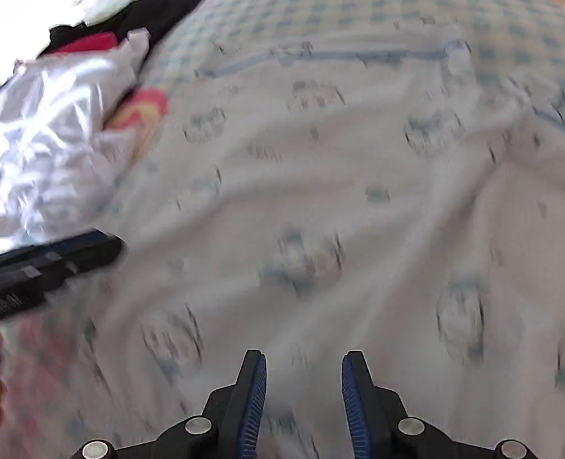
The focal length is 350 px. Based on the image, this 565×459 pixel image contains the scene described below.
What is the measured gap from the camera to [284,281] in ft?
0.553

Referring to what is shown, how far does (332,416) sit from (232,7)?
1.511 feet

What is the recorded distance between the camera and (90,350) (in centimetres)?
20.4

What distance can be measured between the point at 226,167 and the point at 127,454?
0.625 ft

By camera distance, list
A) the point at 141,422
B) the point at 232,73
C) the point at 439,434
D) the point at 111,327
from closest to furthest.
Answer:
1. the point at 439,434
2. the point at 141,422
3. the point at 111,327
4. the point at 232,73

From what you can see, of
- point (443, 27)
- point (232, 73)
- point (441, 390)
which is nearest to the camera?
point (441, 390)

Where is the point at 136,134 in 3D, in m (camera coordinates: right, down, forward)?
(-0.143, -0.096, 0.311)

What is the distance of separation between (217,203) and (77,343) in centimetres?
14.8

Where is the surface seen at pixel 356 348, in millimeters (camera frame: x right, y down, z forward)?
(33, 52, 144)

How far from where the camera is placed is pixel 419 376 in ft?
0.416

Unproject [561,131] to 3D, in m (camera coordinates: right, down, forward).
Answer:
(0.174, -0.070, 0.160)

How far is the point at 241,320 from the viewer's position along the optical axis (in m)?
0.165

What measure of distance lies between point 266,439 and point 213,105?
0.254 m

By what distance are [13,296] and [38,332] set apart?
13.7cm

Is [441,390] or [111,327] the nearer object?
[441,390]

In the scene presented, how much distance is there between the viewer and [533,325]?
118mm

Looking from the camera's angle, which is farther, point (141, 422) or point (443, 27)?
point (443, 27)

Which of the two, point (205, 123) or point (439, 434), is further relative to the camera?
point (205, 123)

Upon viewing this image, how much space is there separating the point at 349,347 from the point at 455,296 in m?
0.053

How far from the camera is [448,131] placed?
184 millimetres

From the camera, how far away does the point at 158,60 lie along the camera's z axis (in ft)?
1.262

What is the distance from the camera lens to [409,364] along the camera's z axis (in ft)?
0.431

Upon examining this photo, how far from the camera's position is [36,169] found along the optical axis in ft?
0.996
